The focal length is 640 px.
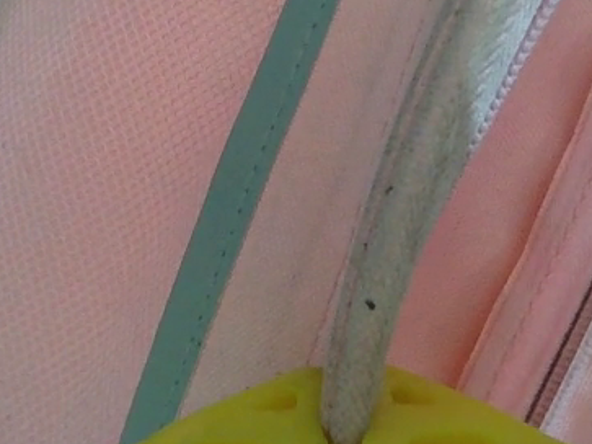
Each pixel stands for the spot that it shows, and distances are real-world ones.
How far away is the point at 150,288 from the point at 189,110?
0.037m

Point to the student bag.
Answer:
[108, 183]

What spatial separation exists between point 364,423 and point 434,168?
30mm

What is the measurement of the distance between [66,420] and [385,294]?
0.090 m

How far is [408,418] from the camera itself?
0.249 ft

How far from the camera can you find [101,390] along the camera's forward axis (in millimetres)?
135

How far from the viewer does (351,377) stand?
76 mm

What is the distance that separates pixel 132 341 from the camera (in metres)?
0.134

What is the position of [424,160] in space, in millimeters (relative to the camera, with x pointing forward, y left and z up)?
(72, -15, 7)

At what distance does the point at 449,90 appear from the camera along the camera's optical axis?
7.1 cm

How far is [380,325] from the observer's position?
75mm

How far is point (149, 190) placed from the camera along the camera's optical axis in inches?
5.16

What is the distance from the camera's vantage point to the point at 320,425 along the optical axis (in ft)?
0.249

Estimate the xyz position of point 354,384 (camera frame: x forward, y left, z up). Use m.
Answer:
(0.076, -0.007, -0.019)
